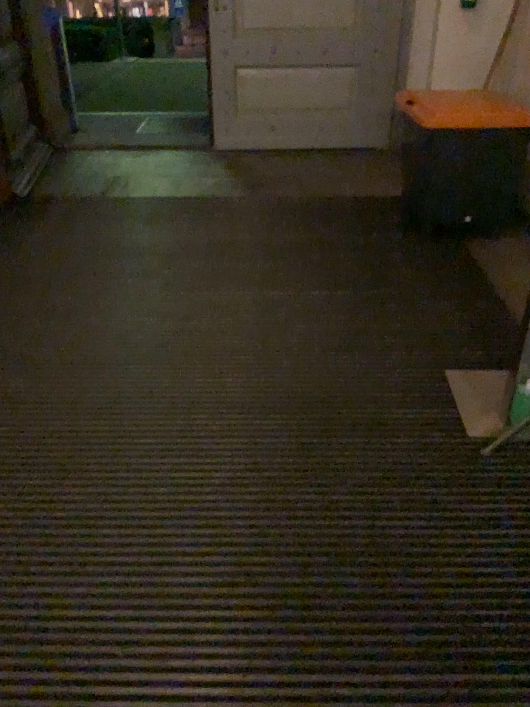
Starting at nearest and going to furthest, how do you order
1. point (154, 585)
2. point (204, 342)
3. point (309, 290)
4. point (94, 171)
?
point (154, 585) → point (204, 342) → point (309, 290) → point (94, 171)

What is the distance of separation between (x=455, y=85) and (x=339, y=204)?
1182 mm

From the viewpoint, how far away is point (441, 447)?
201 centimetres

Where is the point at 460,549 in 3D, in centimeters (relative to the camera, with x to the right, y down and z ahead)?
(55, 57, 165)

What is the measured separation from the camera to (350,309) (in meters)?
2.85

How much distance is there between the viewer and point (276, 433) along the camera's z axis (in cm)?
208

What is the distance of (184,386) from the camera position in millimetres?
2318

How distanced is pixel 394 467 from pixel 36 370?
148 centimetres

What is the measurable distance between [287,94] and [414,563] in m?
4.23

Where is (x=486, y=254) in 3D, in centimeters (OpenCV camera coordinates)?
(125, -52, 332)

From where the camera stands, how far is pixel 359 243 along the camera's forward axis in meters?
3.54

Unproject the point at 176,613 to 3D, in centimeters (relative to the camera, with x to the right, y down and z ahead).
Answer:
(-22, 67, 149)

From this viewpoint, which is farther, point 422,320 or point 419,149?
point 419,149

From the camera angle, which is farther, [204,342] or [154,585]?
[204,342]

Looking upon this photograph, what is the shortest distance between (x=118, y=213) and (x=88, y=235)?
15.9 inches

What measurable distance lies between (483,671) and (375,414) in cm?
95

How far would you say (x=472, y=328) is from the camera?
267cm

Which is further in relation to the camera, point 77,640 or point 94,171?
point 94,171

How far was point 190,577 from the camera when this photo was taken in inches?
62.2

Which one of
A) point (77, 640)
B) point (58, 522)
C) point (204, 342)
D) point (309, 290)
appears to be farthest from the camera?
point (309, 290)

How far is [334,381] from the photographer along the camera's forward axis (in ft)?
7.69

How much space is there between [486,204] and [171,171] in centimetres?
258

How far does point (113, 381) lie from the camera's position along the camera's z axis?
2.35m
